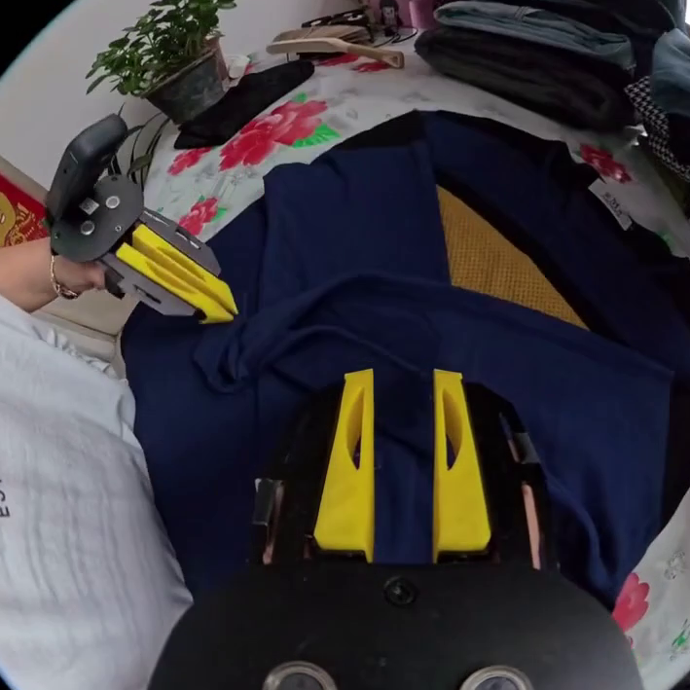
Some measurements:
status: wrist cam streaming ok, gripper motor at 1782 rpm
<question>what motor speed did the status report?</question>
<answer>The gripper motor was reported at 1782 rpm.</answer>
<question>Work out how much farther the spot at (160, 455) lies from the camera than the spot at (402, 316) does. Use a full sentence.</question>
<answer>The offset in depth of the spot at (160, 455) relative to the spot at (402, 316) is 1.5 inches.</answer>
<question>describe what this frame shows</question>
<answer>Two yellow-fingered grippers, one held by a person in a white top, are at a navy garment spread on a table, with a potted plant and a pile of folded clothes behind it.</answer>
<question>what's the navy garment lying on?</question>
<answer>It's lying on a table covered with a white cloth with red flowers.</answer>
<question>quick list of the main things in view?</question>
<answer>Grippers, navy garment, potted plant, folded clothes, floral tablecloth</answer>
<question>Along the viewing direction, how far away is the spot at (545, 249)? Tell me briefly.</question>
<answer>The depth at the spot at (545, 249) is 7.7 inches.</answer>
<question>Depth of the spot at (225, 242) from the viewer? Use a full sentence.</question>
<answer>The camera's distance to the spot at (225, 242) comes out to 12.1 inches.</answer>
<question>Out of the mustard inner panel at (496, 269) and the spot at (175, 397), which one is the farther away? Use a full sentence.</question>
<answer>Of the pair the mustard inner panel at (496, 269) and the spot at (175, 397), the one farther out is the spot at (175, 397).</answer>
